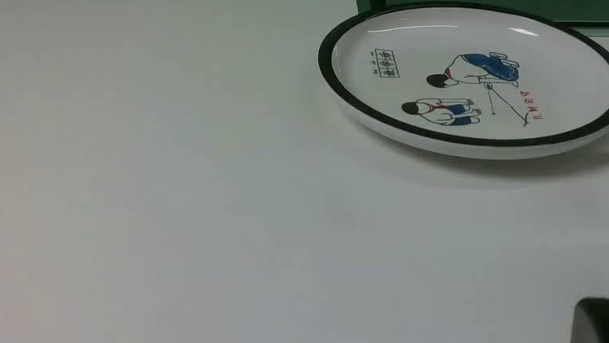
What distance separates the point at (276, 214) from the camera?
a) 34.6cm
b) 50.1cm

a) 34.6cm

how about the point at (298, 217), is it farther than 20cm from the camera
a) No
b) Yes

b) Yes

How much distance separates the camera from the point at (230, 247)?
a) 66.2cm
b) 32.6cm
c) 16.0cm
d) 7.9cm

b) 32.6cm

depth from camera for the point at (319, 199)
a) 16.9cm
b) 35.5cm

b) 35.5cm

What's the camera depth reading for the point at (176, 169)?
a) 37.6cm
b) 20.9cm

a) 37.6cm

If I'm looking through this camera, how far away is the point at (159, 186)?
a) 19.0cm
b) 69.2cm
c) 36.3cm

c) 36.3cm

i need the depth for the point at (250, 198)
a) 35.6cm
b) 24.7cm
c) 17.1cm
d) 51.4cm

a) 35.6cm

